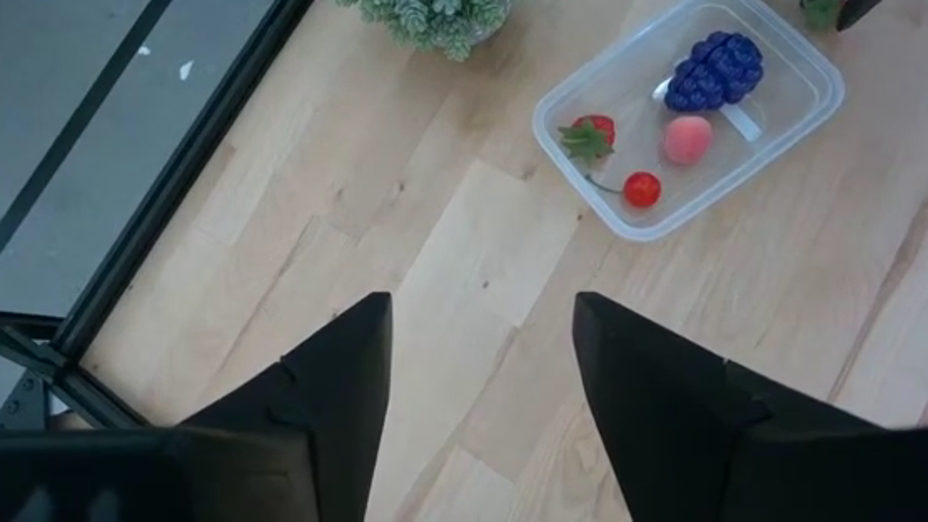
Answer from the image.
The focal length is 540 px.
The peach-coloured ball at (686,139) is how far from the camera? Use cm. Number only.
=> 36.5
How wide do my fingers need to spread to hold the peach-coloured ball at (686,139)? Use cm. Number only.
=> 3.1
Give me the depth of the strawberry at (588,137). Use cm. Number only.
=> 37.9
